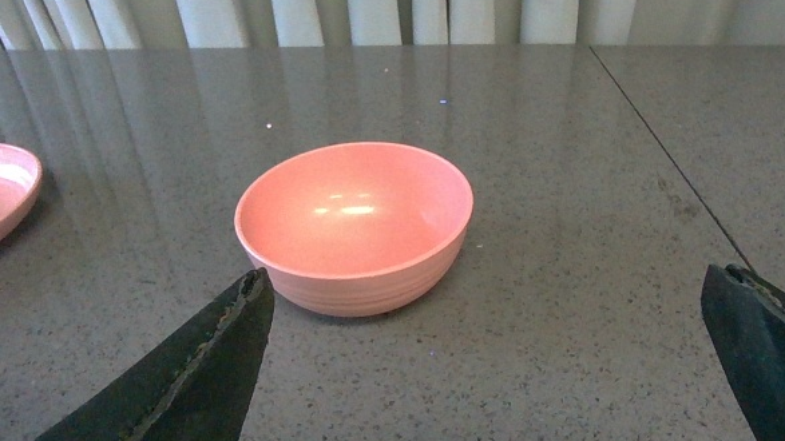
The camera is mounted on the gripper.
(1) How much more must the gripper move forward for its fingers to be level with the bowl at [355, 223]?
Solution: Still 219 millimeters.
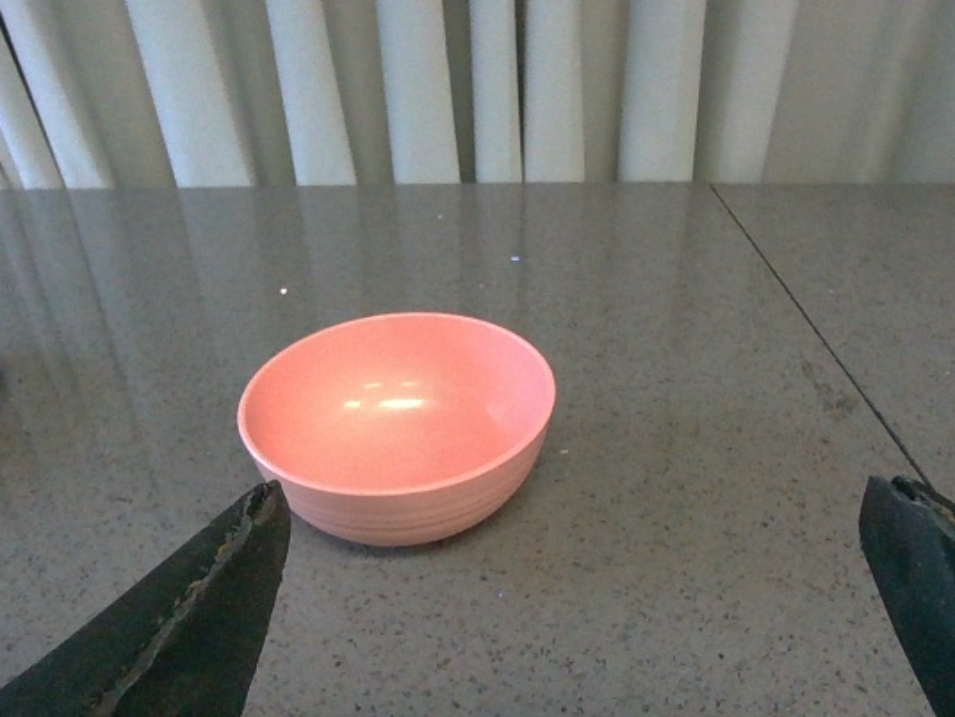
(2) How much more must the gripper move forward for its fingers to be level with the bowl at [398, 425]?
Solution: Still 216 millimeters.
